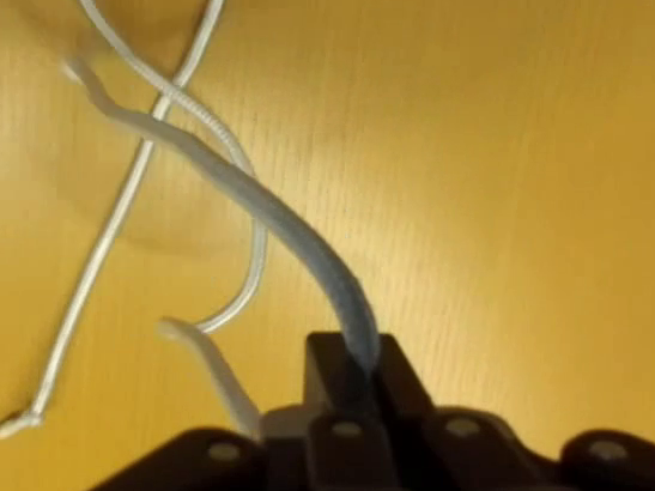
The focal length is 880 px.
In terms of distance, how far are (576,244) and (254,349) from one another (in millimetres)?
171

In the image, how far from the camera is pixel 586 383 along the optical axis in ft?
1.622

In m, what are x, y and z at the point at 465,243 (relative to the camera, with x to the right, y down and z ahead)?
(0.067, -0.001, 0.453)

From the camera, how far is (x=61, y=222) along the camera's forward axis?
0.399 meters

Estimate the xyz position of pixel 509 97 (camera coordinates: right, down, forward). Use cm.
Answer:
(8.4, -7.0, 43.6)

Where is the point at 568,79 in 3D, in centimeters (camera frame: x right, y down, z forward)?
(11.2, -7.8, 44.1)

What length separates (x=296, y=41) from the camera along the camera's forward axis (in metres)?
0.403

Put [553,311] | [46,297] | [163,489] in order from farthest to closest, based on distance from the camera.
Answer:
[553,311], [46,297], [163,489]

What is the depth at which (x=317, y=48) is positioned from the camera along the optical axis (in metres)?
0.406

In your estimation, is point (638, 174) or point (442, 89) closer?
point (442, 89)

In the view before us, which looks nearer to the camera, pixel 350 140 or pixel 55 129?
pixel 55 129

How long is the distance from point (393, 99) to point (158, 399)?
0.612 ft

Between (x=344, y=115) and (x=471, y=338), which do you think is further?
(x=471, y=338)

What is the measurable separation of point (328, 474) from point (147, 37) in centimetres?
30.7

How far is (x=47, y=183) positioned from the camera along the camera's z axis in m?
0.392

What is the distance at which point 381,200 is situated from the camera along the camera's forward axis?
43.5 cm

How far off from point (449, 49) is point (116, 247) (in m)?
0.180

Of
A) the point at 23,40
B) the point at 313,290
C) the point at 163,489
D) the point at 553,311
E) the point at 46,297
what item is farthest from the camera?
the point at 553,311

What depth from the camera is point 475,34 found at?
423 mm

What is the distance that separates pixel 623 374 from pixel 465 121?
170mm

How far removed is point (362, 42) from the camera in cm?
41.0

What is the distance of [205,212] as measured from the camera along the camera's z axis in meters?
0.415
